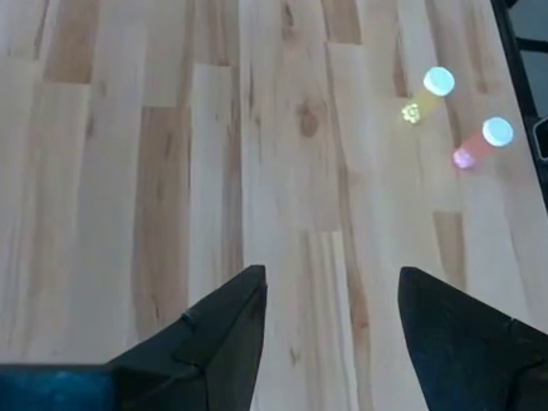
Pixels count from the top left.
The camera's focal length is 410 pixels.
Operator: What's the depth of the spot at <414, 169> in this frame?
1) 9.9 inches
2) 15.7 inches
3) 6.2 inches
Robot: 2
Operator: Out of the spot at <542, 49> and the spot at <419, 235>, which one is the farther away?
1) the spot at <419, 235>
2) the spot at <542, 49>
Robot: 2
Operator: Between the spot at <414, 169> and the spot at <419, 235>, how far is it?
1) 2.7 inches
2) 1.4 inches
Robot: 1
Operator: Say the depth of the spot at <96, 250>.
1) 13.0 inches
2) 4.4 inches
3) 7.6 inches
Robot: 1
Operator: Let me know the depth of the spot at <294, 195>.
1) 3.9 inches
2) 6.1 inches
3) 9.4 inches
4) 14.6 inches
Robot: 4
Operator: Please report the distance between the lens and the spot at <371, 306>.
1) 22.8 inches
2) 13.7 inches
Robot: 2
